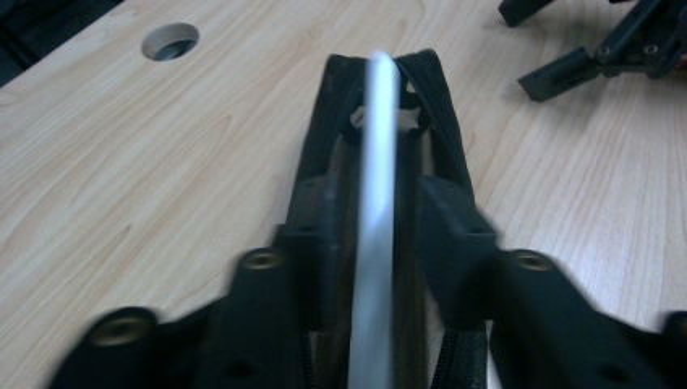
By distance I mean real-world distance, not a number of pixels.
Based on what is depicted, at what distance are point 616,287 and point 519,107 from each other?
0.412 feet

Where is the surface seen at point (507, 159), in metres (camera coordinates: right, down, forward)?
(0.103, -0.022, 0.220)

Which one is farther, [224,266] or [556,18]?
[556,18]

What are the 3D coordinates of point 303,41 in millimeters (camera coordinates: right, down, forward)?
(-33, -126, 287)

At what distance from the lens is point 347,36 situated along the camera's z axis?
28.7 centimetres

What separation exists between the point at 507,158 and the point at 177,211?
20.8 centimetres

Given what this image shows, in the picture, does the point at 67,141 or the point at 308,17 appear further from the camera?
the point at 308,17

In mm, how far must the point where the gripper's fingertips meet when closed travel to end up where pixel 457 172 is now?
62

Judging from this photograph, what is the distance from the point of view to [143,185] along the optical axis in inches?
8.91

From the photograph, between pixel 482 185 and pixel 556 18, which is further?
pixel 556 18

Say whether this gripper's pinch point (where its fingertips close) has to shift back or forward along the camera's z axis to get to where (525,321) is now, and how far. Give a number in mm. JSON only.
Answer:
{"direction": "back", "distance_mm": 54}

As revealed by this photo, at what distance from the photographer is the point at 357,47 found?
0.919 ft

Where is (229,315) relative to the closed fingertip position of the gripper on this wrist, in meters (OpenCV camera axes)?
(-0.028, 0.012, -0.056)

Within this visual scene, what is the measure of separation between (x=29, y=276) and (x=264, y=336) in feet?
0.736

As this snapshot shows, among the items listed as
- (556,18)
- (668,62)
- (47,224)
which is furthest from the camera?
(556,18)

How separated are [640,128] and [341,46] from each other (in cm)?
21.7

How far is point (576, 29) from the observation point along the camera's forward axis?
27.6 cm

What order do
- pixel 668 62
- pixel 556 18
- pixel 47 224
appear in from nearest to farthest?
pixel 668 62 → pixel 47 224 → pixel 556 18

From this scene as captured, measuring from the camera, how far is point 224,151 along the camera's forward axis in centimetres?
23.6

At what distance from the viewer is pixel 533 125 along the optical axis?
0.232 metres

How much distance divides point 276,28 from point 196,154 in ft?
0.449

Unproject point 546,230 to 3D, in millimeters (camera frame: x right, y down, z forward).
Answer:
(114, 20, 196)

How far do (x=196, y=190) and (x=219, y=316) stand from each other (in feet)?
0.597

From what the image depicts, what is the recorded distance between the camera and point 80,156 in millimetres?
241

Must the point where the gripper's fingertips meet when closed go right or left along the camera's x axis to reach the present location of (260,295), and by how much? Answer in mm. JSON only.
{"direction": "left", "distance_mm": 24}

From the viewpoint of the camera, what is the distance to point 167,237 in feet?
0.680

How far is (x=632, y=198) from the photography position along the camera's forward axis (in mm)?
203
